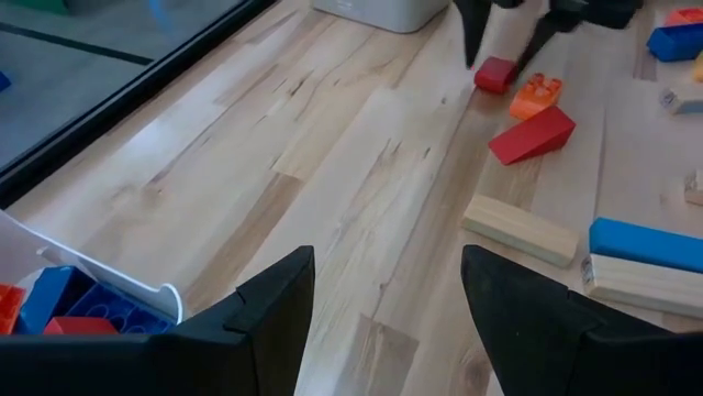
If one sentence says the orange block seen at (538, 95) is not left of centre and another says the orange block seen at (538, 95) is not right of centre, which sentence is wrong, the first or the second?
The second
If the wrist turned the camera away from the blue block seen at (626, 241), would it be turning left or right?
Left
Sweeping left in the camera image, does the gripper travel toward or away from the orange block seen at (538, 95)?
Away from
